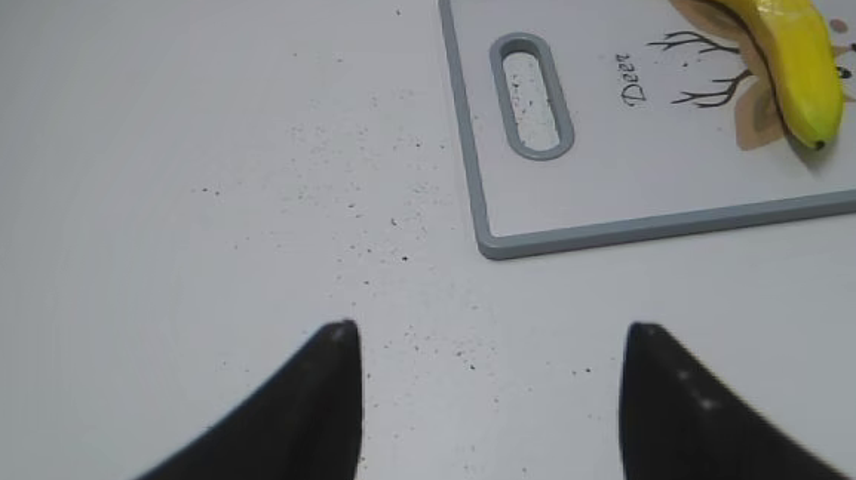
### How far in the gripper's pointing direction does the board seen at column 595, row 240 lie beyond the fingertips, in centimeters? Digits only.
25.5

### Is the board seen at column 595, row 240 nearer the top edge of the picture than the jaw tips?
yes

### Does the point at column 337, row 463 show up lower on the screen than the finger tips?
yes

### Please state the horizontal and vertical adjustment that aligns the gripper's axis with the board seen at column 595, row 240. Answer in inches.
right: 2.3, then down: 3.7

